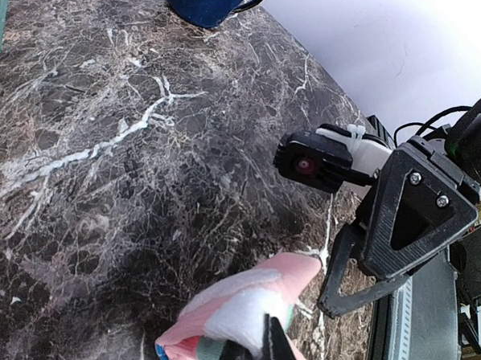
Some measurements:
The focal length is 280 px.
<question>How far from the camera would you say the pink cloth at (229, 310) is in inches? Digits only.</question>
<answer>3.4</answer>
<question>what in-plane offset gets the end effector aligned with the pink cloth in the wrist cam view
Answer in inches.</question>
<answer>0.4 left / 0.5 up</answer>
